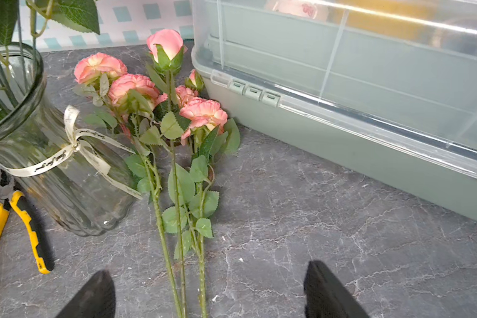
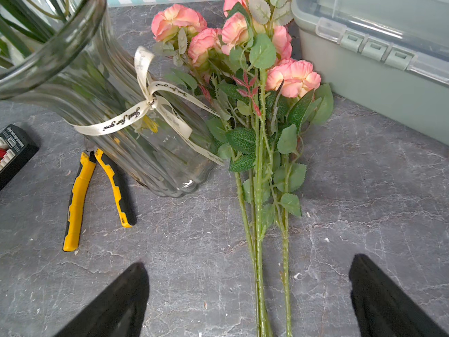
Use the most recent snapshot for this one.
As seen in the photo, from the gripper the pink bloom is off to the right.
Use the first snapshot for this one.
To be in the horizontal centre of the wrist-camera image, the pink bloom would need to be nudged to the right.
